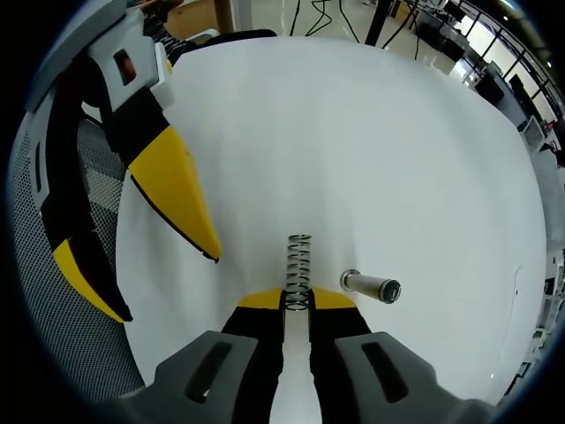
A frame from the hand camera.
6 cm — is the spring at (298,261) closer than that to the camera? no
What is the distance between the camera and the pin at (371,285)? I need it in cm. roughly 8.1 cm
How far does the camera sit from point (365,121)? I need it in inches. roughly 6.5 in
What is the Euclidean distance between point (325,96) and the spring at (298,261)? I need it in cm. roughly 16.7 cm
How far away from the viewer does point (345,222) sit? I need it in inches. roughly 5.4 in
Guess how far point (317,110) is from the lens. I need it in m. roughly 0.166 m
